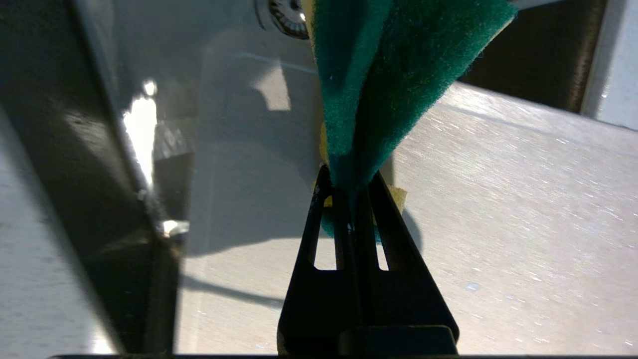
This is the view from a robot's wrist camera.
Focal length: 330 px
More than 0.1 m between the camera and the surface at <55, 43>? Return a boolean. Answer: true
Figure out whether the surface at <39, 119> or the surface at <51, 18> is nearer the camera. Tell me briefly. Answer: The surface at <39, 119>, it seems.
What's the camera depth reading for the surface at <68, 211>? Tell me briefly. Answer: Somewhere near 0.205 m.
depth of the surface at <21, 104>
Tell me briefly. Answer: It's roughly 0.183 m from the lens.
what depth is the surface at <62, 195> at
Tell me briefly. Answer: 0.203 m or so.
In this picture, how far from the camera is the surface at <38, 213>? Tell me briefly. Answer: The surface at <38, 213> sits about 0.189 m away.
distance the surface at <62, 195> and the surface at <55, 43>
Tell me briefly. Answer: Just about 0.123 m.
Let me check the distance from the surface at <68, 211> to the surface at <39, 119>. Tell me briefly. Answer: I'd say 0.058 m.
